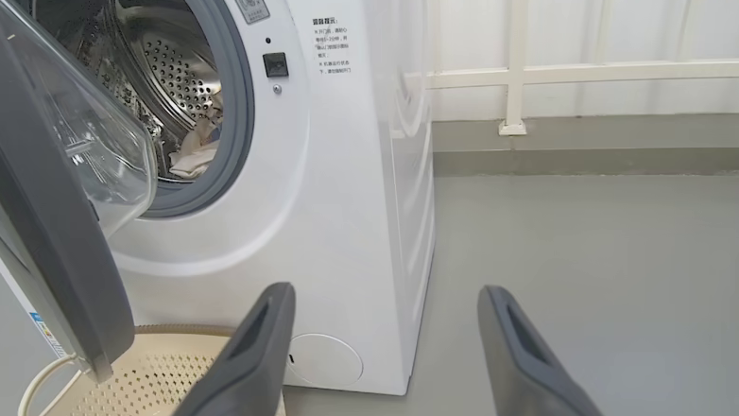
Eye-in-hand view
**Question:** what is distance of the point at (498, 40) to the camera
Use mm. Reply in plain English.
**Answer:** The distance from the camera to the point at (498, 40) is 1124 millimeters.

**Question:** Determine whether the point at (298, 144) is positioned farther from the camera than the point at (526, 116).
**Answer:** No.

**Question:** Please report the distance between the lens and the point at (308, 34). Use mm. Reply in plain English.
**Answer:** From where the picture was taken, the point at (308, 34) is about 395 millimeters away.

**Question:** Depth of the point at (566, 251) from the viewer (mm)? Reply in plain English.
**Answer:** The range from the camera to the point at (566, 251) is 897 millimeters.

**Question:** Looking at this photo, is the point at (330, 78) or the point at (201, 221) farther from where the picture was taken? Reply in plain English.
**Answer:** Depth comparison of the point at (330, 78) and the point at (201, 221): the farther is the point at (201, 221).

**Question:** What's the spatial distance between the point at (201, 221) and the point at (566, 251) (mm)? Reply in plain English.
**Answer:** Between the point at (201, 221) and the point at (566, 251), the distance is 682 millimeters.

